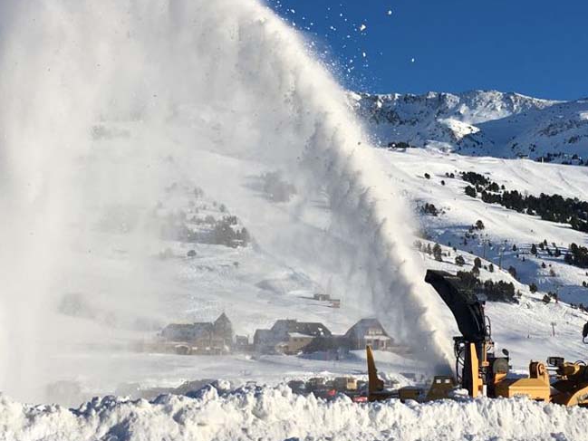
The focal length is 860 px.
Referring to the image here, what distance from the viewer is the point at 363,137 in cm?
2032

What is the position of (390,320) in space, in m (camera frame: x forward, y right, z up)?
(17.75, 1.98, -2.05)

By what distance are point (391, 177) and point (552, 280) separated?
189 feet

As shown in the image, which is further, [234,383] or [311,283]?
[311,283]

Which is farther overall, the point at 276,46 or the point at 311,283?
the point at 311,283

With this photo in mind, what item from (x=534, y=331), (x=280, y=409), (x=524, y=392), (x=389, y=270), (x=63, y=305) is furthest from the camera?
(x=534, y=331)

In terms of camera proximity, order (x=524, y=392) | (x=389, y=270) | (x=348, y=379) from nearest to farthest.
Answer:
1. (x=524, y=392)
2. (x=389, y=270)
3. (x=348, y=379)

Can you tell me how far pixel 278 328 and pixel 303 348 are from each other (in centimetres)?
263

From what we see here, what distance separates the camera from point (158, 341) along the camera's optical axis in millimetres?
47628

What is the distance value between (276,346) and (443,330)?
31444mm

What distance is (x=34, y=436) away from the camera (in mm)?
9680

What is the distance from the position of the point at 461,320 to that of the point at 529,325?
44.5 m

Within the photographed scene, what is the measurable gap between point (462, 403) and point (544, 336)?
44606 mm

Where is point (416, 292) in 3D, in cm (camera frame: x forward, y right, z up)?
(1707, 243, -144)

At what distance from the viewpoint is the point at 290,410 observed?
11253 mm

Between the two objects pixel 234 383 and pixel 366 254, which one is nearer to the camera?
pixel 234 383

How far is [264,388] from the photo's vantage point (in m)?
11.9

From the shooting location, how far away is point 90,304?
4881 cm

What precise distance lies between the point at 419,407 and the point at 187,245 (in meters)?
64.1

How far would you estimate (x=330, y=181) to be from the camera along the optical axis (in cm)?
1996

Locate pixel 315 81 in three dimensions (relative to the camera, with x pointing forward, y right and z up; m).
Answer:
(20.30, 0.52, 3.29)

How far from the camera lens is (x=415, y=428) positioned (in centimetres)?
1173

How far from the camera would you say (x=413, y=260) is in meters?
17.9
